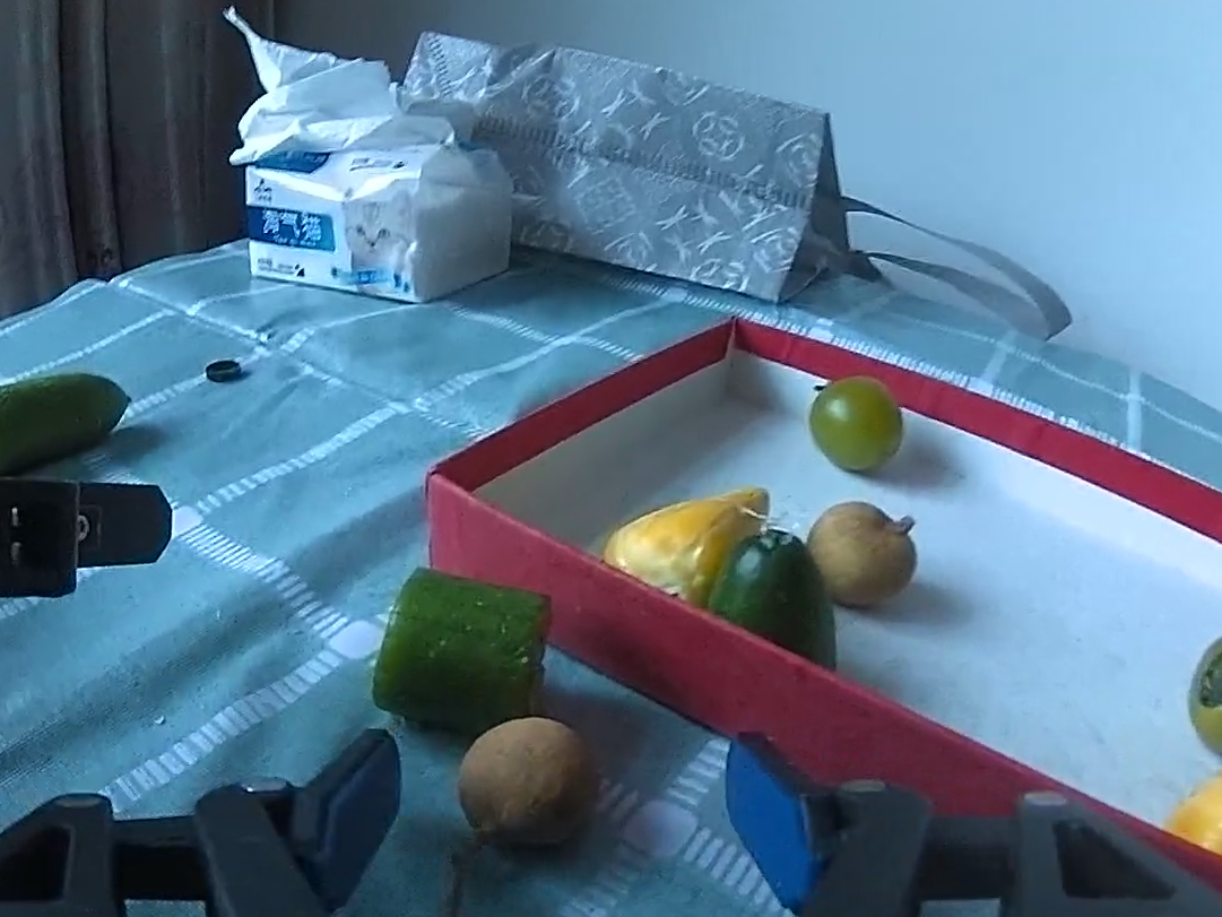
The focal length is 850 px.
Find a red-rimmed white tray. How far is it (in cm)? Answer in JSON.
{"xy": [1080, 573], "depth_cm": 25.2}
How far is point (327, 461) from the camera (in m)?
0.289
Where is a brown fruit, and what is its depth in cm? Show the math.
Location: (527, 783)
Edges: (458, 781), (598, 781)
Apparent size = 598 − 458 = 140 px
Actual size ≈ 2.7 cm
Distance from the camera = focal length × actual size ÷ apparent size = 850 × 2.7 ÷ 140 = 16.4 cm
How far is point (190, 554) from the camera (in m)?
0.239
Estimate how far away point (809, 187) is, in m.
0.432
